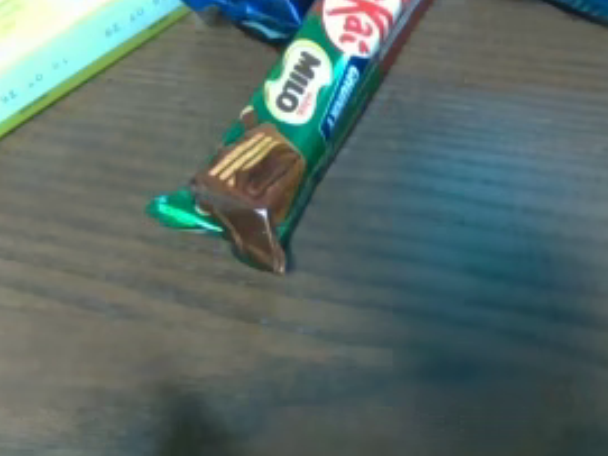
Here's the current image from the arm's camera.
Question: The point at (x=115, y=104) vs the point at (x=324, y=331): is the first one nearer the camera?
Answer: No

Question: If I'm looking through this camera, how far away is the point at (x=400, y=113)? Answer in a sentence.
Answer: The image puts the point at (x=400, y=113) at a depth of 8.6 in.

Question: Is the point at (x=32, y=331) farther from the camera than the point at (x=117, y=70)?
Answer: No

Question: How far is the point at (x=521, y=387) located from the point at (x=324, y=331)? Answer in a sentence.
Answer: Measured point to point, the point at (x=521, y=387) and the point at (x=324, y=331) are 2.0 in apart.

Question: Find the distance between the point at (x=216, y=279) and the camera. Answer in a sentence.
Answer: The image puts the point at (x=216, y=279) at a depth of 7.6 in.

